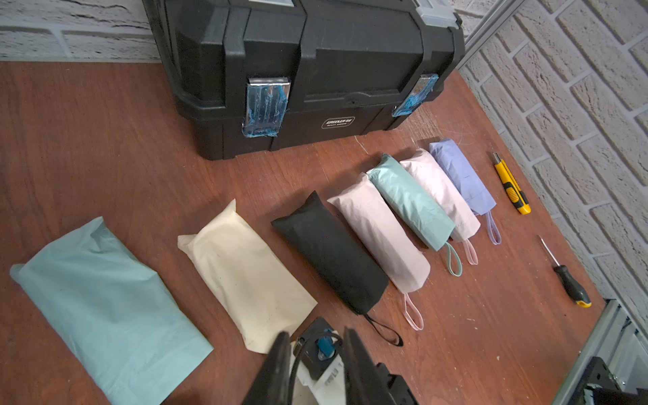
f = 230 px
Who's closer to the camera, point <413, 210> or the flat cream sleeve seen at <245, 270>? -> flat cream sleeve seen at <245, 270>
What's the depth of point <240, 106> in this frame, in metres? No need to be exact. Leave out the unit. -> 0.23
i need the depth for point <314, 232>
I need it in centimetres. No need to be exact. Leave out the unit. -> 31
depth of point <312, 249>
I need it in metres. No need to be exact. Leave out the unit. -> 0.30
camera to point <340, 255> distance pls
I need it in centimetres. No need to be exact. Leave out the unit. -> 30
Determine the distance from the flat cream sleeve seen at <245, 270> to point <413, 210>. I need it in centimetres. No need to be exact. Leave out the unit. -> 28
